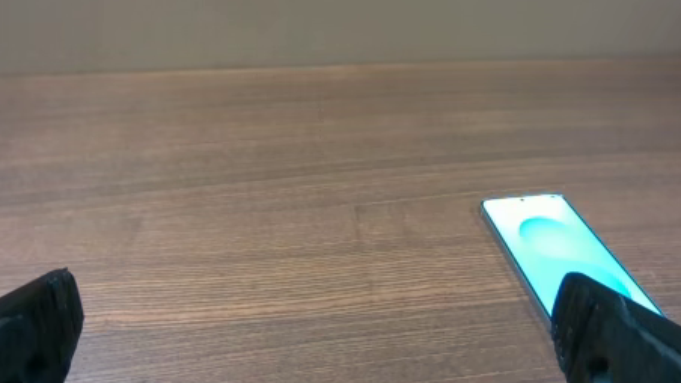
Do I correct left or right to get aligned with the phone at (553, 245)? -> Going by the photo, right.
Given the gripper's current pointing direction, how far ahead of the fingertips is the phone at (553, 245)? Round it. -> Roughly 8 inches.
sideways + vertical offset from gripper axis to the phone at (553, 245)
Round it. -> Go 6 inches to the right and 6 inches down.
